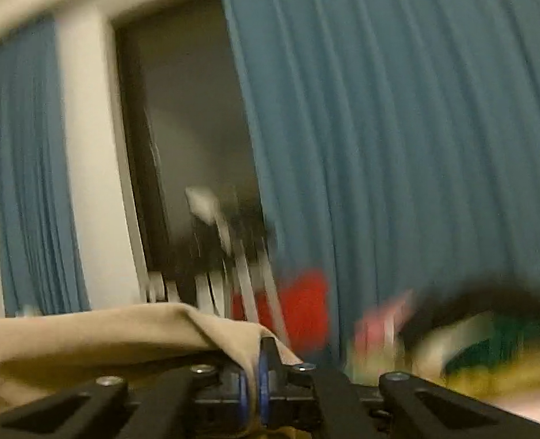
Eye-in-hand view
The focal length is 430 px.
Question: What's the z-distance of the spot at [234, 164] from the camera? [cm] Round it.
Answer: 185

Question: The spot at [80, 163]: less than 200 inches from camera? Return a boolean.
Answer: True

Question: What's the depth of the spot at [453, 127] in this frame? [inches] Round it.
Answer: 58

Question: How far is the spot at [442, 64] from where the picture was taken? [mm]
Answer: 1478

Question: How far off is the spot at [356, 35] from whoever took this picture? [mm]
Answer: 1545

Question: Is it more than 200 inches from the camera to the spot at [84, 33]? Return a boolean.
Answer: False

